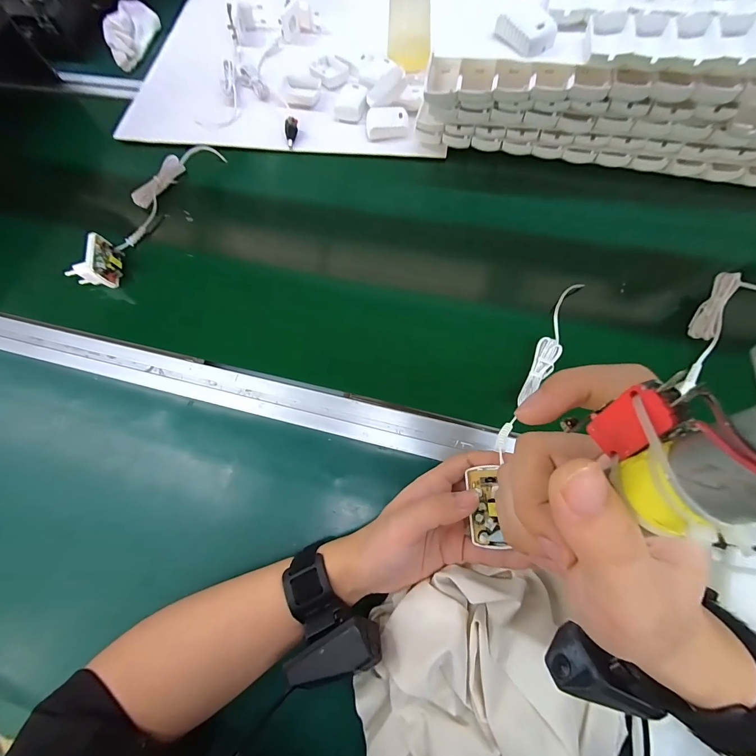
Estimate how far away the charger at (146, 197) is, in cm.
45.6
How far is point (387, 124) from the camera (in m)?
0.471
